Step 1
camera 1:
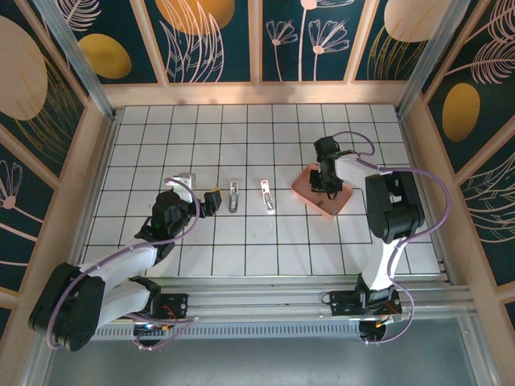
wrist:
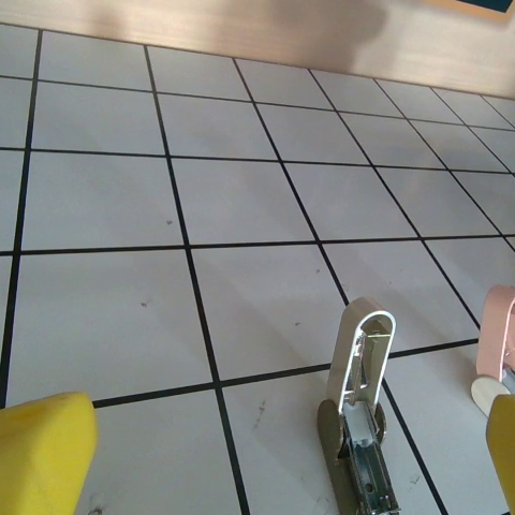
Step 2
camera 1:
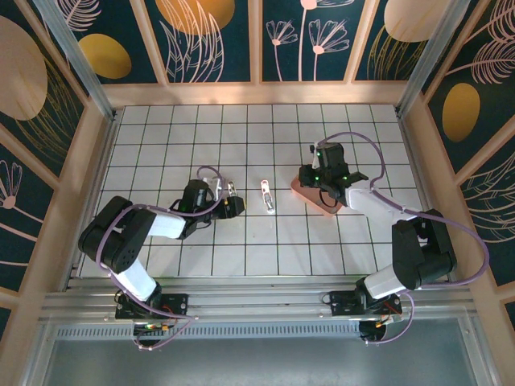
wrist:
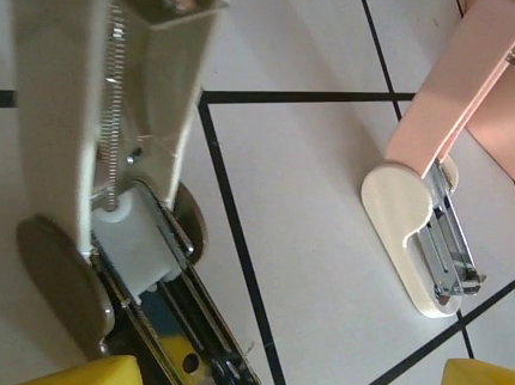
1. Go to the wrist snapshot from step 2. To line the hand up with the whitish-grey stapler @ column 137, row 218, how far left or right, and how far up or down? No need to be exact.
3 cm left, 3 cm up
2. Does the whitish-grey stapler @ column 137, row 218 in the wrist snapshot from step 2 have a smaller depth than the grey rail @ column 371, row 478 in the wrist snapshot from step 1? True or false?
True
